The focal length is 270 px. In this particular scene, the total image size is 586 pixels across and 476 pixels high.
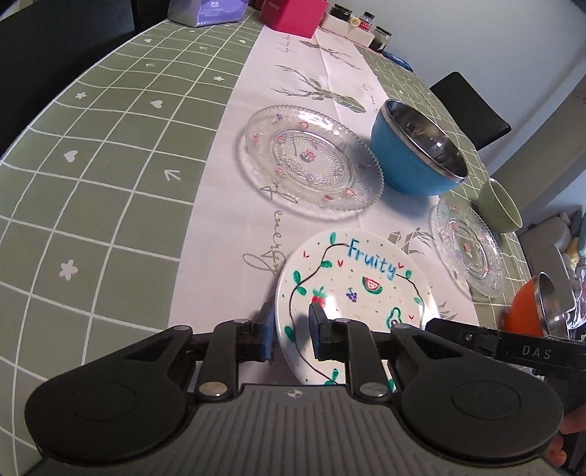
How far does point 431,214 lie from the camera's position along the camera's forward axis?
0.308m

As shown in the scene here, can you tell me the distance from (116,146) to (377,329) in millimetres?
256

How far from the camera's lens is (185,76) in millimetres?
272

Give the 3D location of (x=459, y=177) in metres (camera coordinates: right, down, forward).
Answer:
(0.174, -0.070, 0.244)

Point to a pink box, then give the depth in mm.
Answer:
(293, 14), 477 mm

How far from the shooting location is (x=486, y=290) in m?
0.279

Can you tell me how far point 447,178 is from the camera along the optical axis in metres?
0.244

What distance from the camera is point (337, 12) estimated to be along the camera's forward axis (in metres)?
0.673

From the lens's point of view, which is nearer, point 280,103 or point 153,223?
point 153,223

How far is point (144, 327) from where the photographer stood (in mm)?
135

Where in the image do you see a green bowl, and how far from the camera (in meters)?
(500, 208), 0.322 meters

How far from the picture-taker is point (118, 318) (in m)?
0.131

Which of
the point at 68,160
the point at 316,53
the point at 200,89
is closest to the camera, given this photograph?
the point at 68,160

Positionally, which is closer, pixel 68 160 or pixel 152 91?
pixel 68 160

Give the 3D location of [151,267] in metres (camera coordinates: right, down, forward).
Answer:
(-0.089, 0.014, 0.154)

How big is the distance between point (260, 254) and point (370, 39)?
0.963m

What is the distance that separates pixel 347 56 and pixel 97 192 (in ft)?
2.183

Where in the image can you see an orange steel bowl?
(530, 307)

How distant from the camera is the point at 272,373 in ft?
0.488

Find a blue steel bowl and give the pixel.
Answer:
(418, 146)

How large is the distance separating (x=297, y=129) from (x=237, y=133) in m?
0.073
